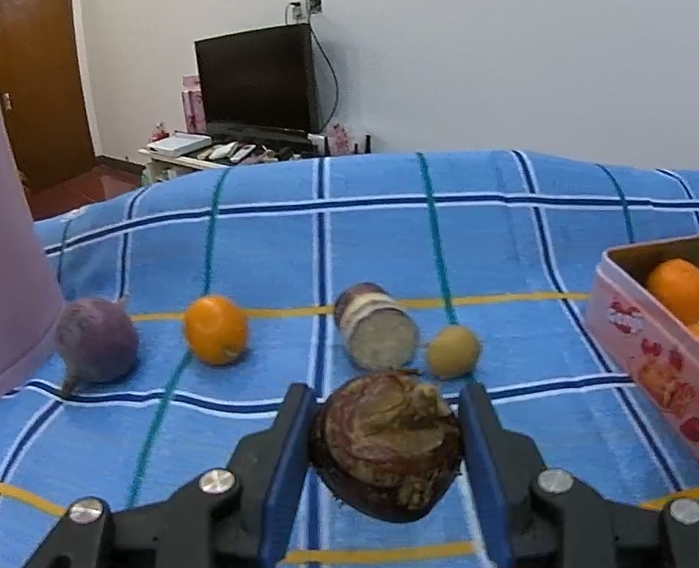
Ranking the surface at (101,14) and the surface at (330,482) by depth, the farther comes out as the surface at (101,14).
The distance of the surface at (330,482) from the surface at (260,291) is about 0.20 m.
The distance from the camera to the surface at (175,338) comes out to 0.26 m.
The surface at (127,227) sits 0.32 m from the camera.
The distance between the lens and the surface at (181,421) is 0.20 m.
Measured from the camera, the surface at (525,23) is 1.10 m away.
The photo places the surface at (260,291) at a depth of 0.29 m.
